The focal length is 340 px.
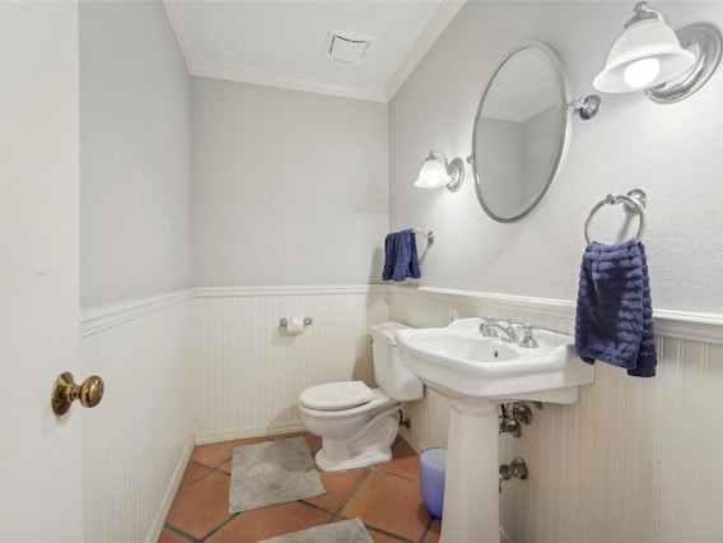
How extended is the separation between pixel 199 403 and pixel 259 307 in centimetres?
70

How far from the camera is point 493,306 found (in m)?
1.37

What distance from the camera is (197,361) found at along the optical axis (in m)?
2.14

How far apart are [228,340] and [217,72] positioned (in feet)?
5.69

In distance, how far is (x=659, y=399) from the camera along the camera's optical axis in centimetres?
83

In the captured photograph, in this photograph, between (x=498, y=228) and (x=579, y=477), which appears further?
(x=498, y=228)

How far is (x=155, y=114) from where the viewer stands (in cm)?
145

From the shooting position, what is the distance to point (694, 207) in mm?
773

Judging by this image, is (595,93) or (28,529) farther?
(595,93)

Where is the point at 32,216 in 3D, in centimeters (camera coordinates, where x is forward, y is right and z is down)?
(48, -46, -8)

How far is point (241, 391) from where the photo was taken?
7.31 ft

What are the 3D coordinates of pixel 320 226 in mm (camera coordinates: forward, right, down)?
(2386, -289, -320)

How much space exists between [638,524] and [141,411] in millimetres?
1564

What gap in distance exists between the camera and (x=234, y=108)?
224 cm

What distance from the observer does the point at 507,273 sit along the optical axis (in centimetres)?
134

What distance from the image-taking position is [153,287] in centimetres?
139

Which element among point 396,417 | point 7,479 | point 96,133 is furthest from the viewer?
point 396,417

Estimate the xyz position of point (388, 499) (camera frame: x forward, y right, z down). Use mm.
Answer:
(1626, 135, 1101)

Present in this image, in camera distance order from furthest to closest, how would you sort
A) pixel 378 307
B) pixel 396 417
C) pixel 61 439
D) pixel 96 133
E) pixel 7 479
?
pixel 378 307
pixel 396 417
pixel 96 133
pixel 61 439
pixel 7 479

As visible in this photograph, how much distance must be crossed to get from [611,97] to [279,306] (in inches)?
78.0

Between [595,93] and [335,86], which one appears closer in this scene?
[595,93]

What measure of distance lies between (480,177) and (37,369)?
1.51m

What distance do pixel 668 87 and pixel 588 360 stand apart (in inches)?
27.8
